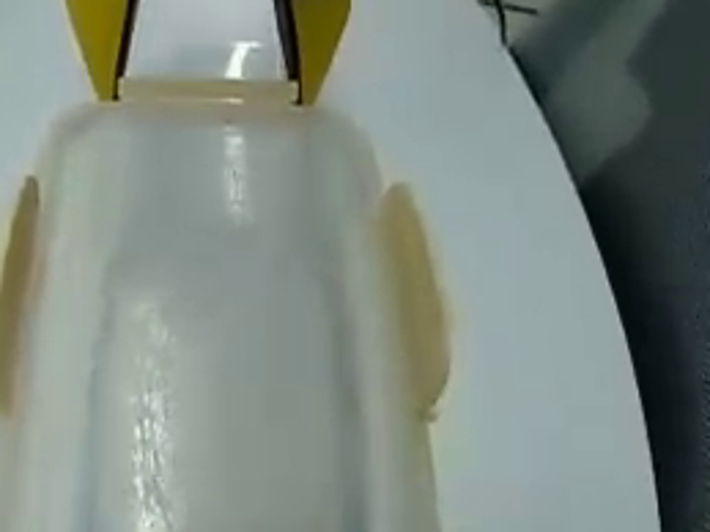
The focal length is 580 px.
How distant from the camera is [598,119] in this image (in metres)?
0.381

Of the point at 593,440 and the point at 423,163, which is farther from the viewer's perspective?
the point at 423,163

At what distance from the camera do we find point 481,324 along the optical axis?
10.77 inches

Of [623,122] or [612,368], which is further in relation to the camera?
[623,122]

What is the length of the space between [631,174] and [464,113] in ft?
0.386

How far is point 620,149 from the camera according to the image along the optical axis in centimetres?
36.5

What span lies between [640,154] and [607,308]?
0.407 feet

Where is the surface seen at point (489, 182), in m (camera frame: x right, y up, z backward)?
(0.079, 0.050, -0.330)

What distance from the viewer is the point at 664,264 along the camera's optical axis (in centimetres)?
32.5

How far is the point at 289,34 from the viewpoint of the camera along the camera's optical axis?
18.4 centimetres

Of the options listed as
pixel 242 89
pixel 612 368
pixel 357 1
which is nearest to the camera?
pixel 242 89

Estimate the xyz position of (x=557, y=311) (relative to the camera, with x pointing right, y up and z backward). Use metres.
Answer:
(0.106, -0.018, -0.288)

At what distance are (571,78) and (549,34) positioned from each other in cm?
3.6

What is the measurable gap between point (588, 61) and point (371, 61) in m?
0.159

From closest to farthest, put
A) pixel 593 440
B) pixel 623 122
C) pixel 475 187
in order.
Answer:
pixel 593 440 < pixel 475 187 < pixel 623 122

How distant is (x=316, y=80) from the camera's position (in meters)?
0.195

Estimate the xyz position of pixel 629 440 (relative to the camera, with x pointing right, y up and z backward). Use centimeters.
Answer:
(14.0, -7.5, -25.6)

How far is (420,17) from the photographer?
42.7 cm

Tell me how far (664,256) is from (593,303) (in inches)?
3.03

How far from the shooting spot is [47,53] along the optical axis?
0.349 metres

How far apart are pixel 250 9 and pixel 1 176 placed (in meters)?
0.220

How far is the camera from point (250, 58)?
36.1 centimetres
